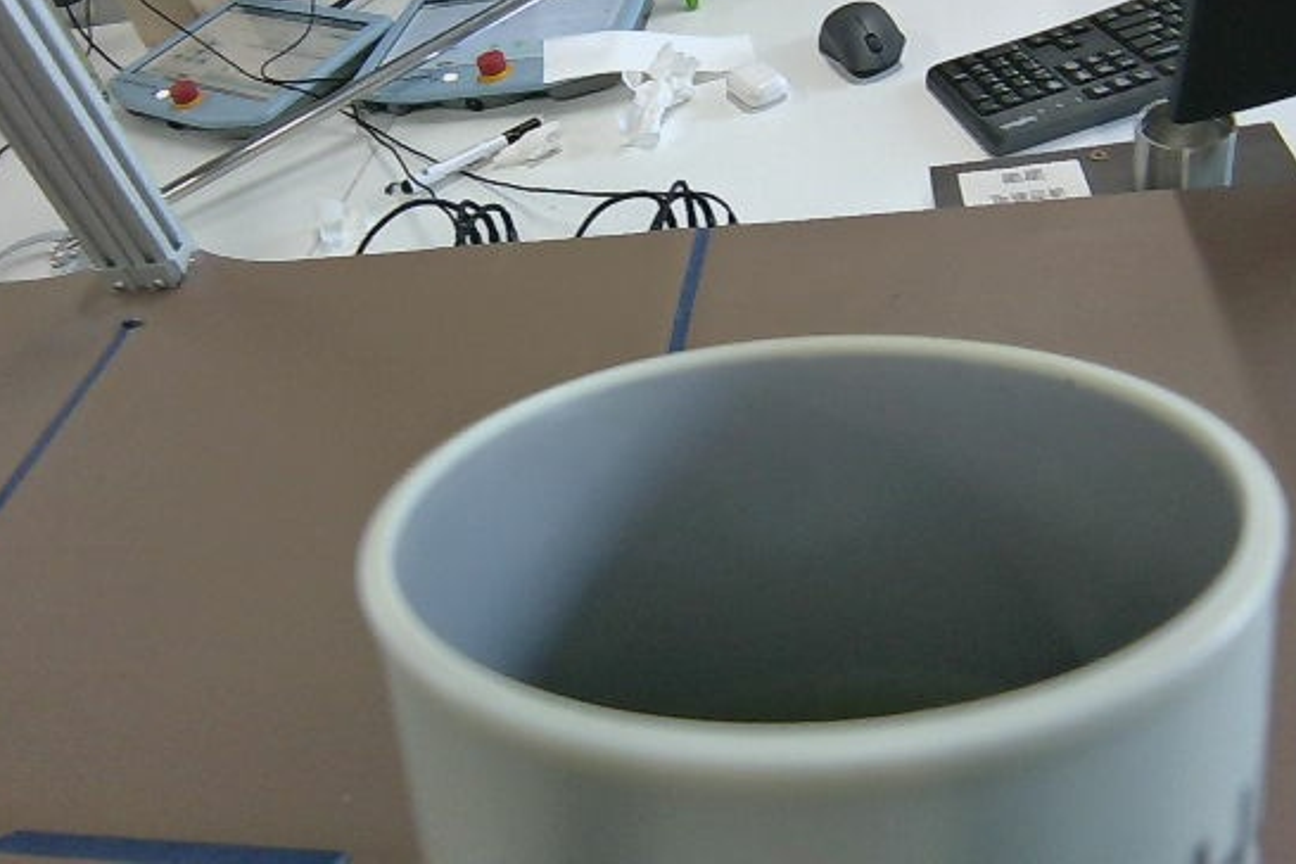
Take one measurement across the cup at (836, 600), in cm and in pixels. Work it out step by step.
Real size ~ 12.0 cm
Edge pixels: (361, 600), (1275, 600)
Apparent size = 1275 - 361 = 914 px
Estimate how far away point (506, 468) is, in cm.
15.8
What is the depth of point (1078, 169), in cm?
72.7
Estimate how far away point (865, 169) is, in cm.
89.1
